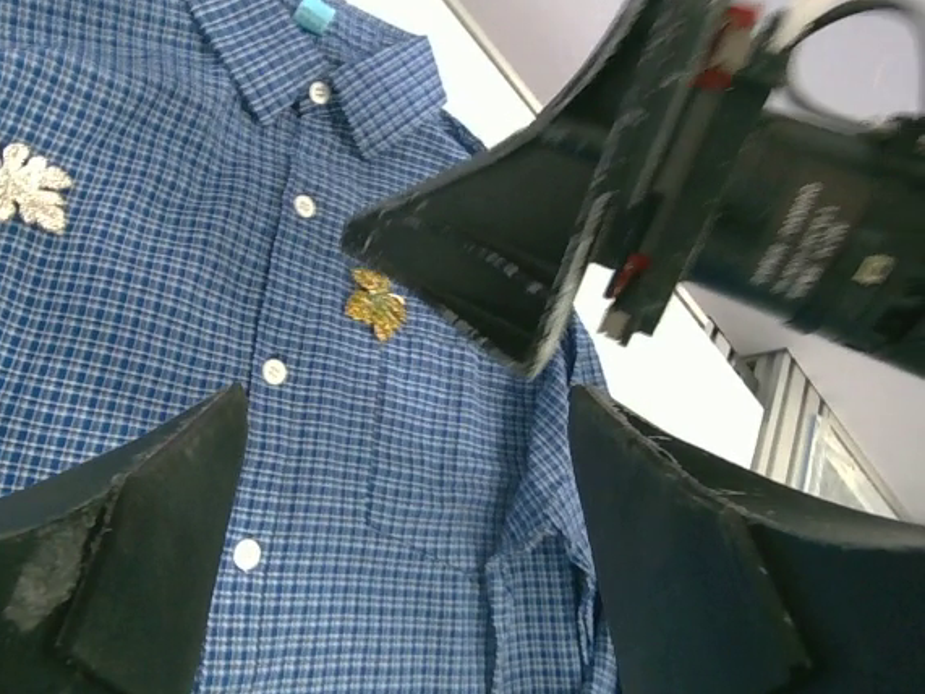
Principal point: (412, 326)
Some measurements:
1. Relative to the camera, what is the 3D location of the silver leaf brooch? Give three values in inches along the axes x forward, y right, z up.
(10.5, -6.6, 2.3)
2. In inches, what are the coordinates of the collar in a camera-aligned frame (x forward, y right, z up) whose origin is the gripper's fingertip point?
(8.5, -2.1, 6.9)
